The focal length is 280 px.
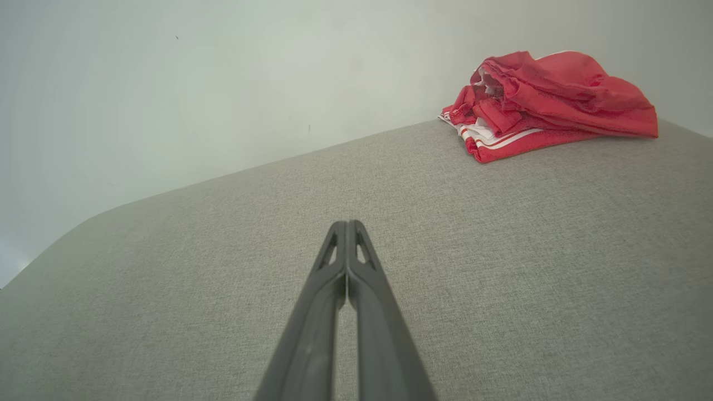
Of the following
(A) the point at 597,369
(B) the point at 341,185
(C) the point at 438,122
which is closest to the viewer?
(A) the point at 597,369

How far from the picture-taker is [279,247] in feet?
0.923

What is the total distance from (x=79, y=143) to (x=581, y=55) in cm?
103.1

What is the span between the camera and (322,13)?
20.21 inches

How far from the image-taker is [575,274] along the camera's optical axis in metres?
0.188

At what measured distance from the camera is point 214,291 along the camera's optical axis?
0.260 metres

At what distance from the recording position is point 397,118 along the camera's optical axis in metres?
0.624

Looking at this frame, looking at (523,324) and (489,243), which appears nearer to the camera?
(523,324)

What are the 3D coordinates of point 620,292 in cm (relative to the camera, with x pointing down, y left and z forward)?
(4.7, -17.2, 17.0)

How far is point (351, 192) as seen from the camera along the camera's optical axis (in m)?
0.325

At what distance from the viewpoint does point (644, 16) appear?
0.495 m

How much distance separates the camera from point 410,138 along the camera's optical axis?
416mm

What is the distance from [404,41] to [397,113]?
13.9 cm

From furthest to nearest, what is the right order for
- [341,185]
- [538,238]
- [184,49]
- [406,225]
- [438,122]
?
[184,49], [438,122], [341,185], [406,225], [538,238]

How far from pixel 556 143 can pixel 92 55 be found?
86.5 centimetres

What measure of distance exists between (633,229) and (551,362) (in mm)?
133

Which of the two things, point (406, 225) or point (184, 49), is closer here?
point (406, 225)

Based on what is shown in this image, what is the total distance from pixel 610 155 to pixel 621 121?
45 mm

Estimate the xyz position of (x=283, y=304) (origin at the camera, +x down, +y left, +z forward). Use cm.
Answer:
(7.0, 6.1, 22.9)

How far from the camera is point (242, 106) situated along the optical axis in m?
0.610

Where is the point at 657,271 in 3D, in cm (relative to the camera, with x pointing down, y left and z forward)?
(3.4, -20.1, 17.2)

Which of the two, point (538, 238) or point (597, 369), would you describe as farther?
point (538, 238)

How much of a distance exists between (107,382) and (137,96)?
629mm
